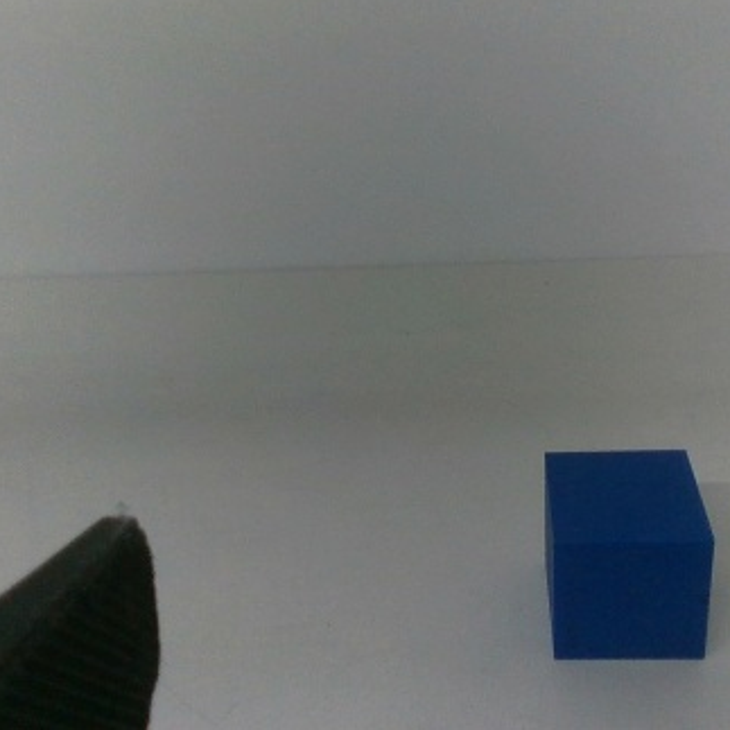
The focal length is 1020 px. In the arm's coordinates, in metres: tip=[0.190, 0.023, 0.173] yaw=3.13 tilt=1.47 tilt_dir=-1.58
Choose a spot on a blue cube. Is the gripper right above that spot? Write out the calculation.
Blue cube: pixel (627, 552)
Going straight down, the gripper lands: below the picture
Error right in the picture ≈ 0.055 m
Error up in the picture ≈ 0.163 m
Picture right, in the arm's axes = (cos(yaw), sin(yaw)) = (cos(3.13), sin(3.13)) = (-1.000, 0.012)
Picture up, in the arm's axes = (-sin(yaw), cos(yaw)) = (-0.012, -1.000)
Move = error right · picture right + error up · picture up = 0.055 · (-1.000, 0.012) + 0.163 · (-0.012, -1.000) = (-0.057, -0.162) m
Goal = tip + move = (0.190, 0.023) + (-0.057, -0.162) = (0.133, -0.139) m
Distance to move = √((-0.057)² + (-0.162)²) = 0.172 m
Lined up (within 0.02 m)? 0.172 ≥ 0.02, so no
